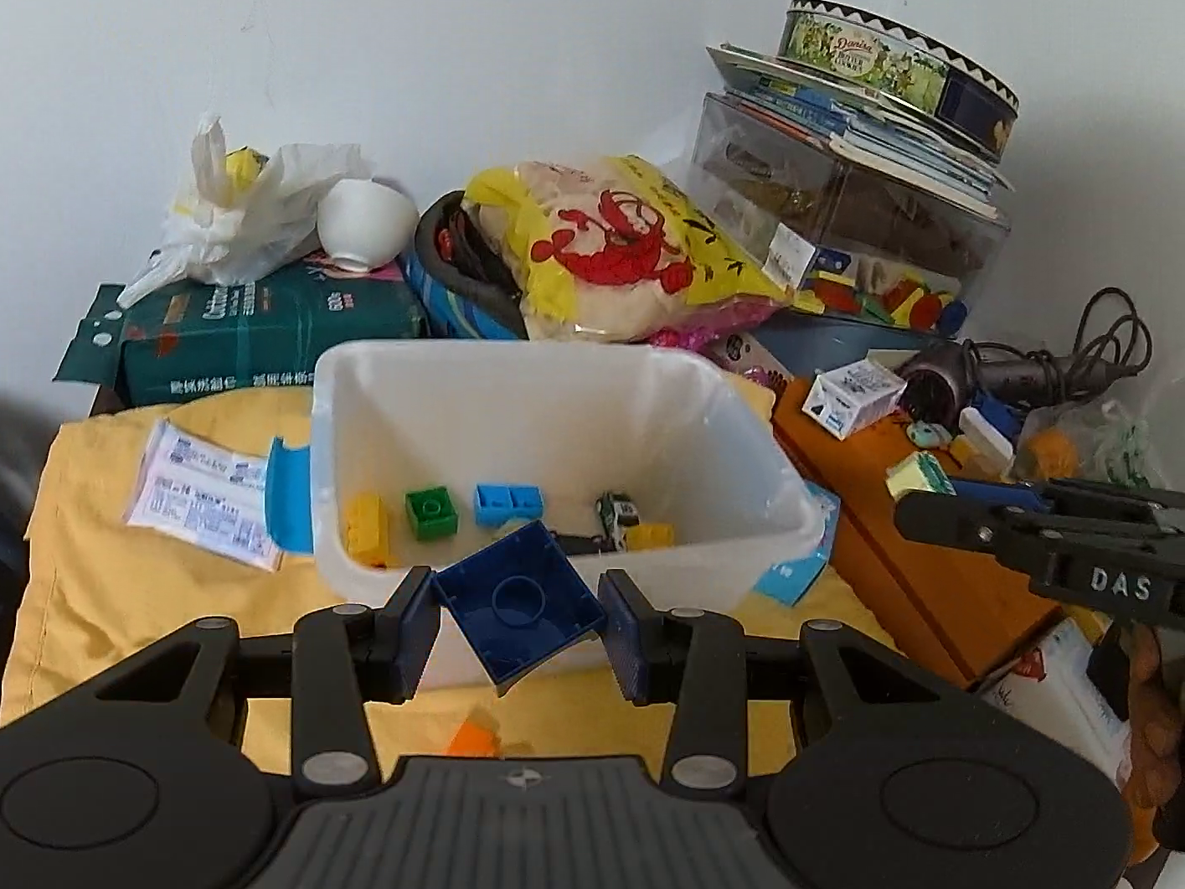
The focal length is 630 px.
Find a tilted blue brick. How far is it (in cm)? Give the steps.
Location: (519, 602)
Opposite edges: (465, 636), (573, 568)
Size in pixels = sqrt((573 - 465)^2 + (636 - 568)^2) = 128 px
True size: about 2.8 cm
Distance from the camera = focal length * true size / size in pixels = 630 * 2.8 / 128 = 13.8 cm
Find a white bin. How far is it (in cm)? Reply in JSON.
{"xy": [762, 435], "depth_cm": 36.0}
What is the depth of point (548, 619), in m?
0.133
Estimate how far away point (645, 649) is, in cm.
10.2
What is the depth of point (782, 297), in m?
0.505
